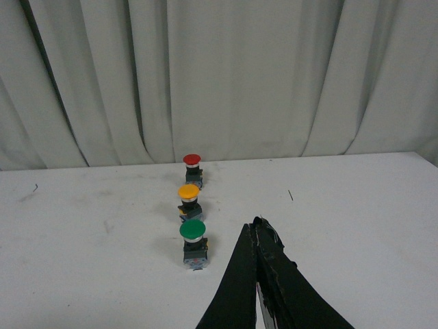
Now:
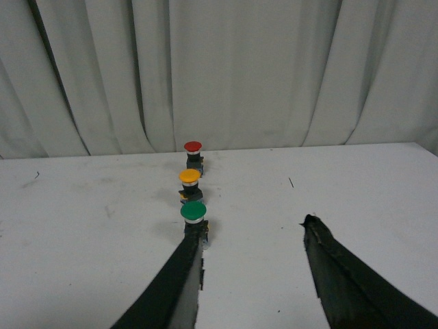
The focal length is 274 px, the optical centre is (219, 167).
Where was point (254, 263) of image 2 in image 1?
hidden
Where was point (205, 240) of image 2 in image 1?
[205, 258]
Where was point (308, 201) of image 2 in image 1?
[308, 215]
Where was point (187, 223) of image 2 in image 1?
[186, 242]
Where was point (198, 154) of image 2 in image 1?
[197, 167]
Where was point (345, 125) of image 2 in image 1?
[344, 135]
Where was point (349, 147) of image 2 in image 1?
[348, 157]
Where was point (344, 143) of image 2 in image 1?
[343, 153]
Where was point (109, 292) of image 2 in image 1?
[107, 313]
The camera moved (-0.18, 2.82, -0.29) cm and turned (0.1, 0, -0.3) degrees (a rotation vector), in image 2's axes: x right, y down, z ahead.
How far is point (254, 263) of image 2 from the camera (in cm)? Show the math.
In image 1: hidden, so can't triangulate
Depth by eye ≈ 41.0 cm
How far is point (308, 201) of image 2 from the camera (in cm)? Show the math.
In image 1: (308, 215)
Lens distortion: small
Corrected for the turn = (308, 215) rotated by (-0.1, 0, 0.3) degrees = (308, 216)
Parallax in y = 216 - 201 = 15 px
Pixels from centre = 216 - 167 = 49 px
Depth = (focal length * move down - pixels from centre * move ahead) / parallax = (274 * 2.82 - 49 * (-0.29)) / 15 = (772.68 - (-14.21)) / 15 = 786.89 / 15 = 52.5 cm
